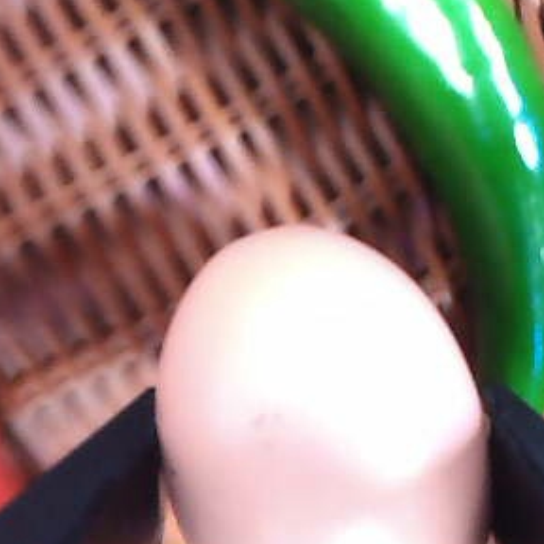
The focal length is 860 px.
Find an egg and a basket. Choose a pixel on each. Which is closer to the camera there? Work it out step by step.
Egg: pixel (322, 420), depth ≈ 9.4 cm
Basket: pixel (91, 102), depth ≈ 13.3 cm
Compare the depths: 9.4 < 13.3
Closer to the camera: egg
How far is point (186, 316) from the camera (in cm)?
10.6
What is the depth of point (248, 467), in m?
0.093
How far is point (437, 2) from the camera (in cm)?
11.0
